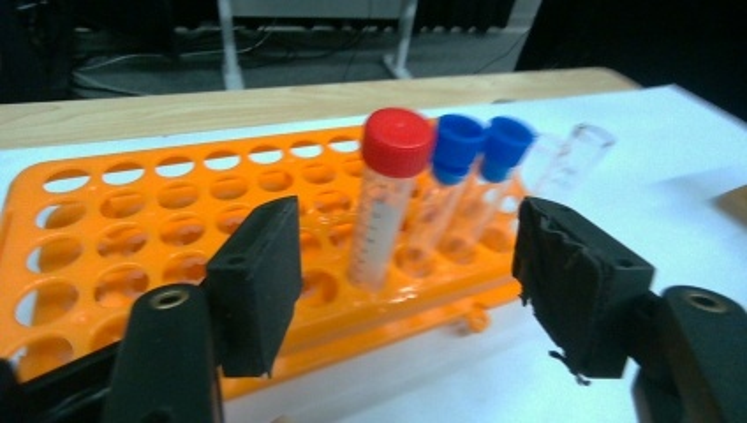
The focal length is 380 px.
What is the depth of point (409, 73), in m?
1.83
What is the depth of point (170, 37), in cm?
132.0
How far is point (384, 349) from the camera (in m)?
0.19
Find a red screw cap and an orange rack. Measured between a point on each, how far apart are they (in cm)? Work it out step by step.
Red screw cap: at (397, 131), depth ≈ 10.8 cm
Orange rack: at (120, 221), depth ≈ 16.2 cm
Gap across the image ≈ 11.8 cm
Depth gap = 16.2 − 10.8 = 5.4 cm
Straight-line distance = √(gap across the image² + depth gap²) = √(11.8² + 5.4²) = 13.0 cm
